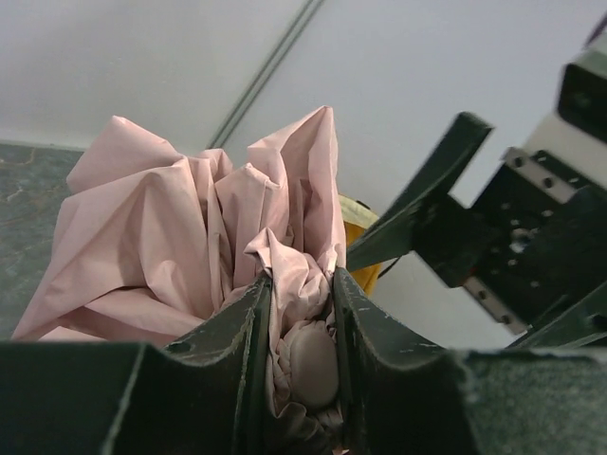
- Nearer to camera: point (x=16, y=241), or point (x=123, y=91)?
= point (x=16, y=241)
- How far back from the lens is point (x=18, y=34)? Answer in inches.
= 20.9
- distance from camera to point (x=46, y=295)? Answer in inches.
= 6.1
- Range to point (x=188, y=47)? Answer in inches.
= 29.4
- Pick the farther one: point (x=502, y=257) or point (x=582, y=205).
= point (x=502, y=257)
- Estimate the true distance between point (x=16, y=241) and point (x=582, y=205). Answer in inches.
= 23.8
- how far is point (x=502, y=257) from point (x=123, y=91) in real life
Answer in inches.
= 29.1
